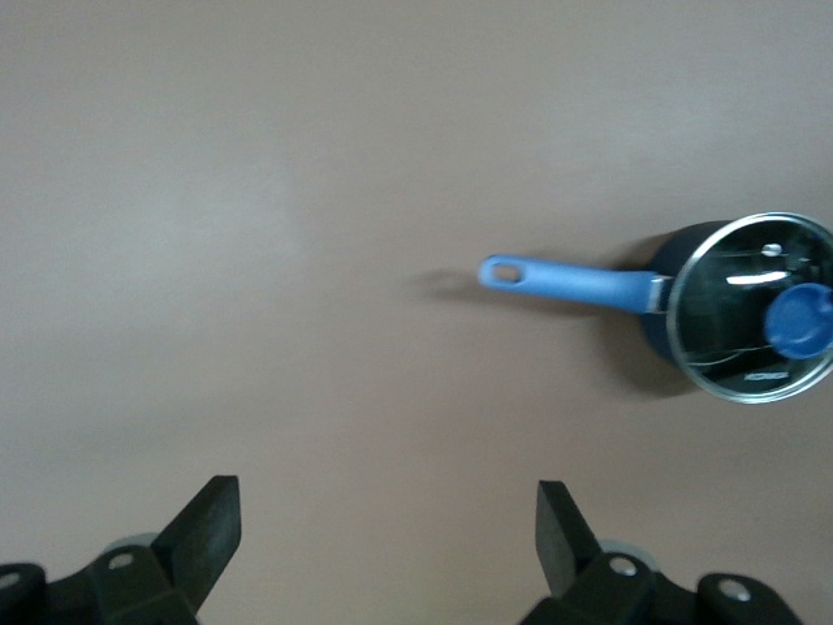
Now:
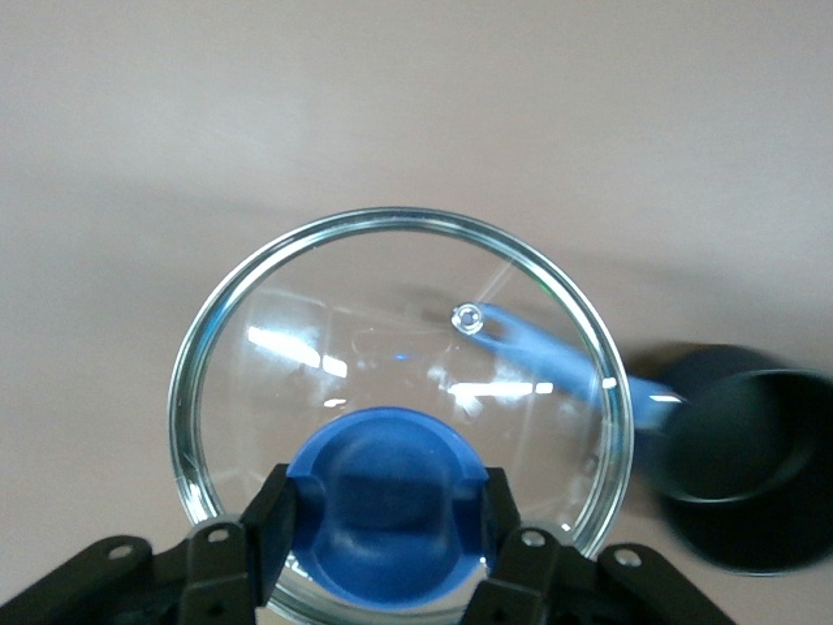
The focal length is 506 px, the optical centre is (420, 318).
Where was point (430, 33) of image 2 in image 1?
[362, 68]
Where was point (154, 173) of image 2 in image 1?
[172, 262]
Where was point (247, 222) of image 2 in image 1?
[266, 273]
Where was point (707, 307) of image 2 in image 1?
[661, 203]
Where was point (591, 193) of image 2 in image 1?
[536, 146]
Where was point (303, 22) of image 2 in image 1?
[258, 95]
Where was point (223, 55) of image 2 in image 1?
[200, 144]
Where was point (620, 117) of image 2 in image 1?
[535, 80]
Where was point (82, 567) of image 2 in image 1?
on the gripper
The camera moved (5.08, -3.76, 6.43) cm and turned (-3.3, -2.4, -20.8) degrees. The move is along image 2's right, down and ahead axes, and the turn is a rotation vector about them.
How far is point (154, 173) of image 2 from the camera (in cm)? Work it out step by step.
Match in image 1: (172, 262)
Lens distortion: small
With the camera's turn undone = (172, 262) rotated by (3.3, 2.4, 20.8) degrees = (235, 154)
Disparity in x = 235 − 154 = 81 px
Pixels from centre = 235 − 420 = -185 px
Depth = (focal length × move right − pixels from centre × move ahead) / disparity = (506 × 5.08 − (-185) × 6.43) / 81 = (2570.48 − (-1189.55)) / 81 = 3760.03 / 81 = 46.4 cm
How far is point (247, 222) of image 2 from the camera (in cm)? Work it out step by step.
Match in image 1: (266, 273)
Lens distortion: small
With the camera's turn undone = (266, 273) rotated by (3.3, 2.4, 20.8) degrees = (318, 197)
Disparity in x = 318 − 247 = 71 px
Pixels from centre = 318 − 420 = -102 px
Depth = (focal length × move right − pixels from centre × move ahead) / disparity = (506 × 5.08 − (-102) × 6.43) / 71 = (2570.48 − (-655.86)) / 71 = 3226.34 / 71 = 45.4 cm
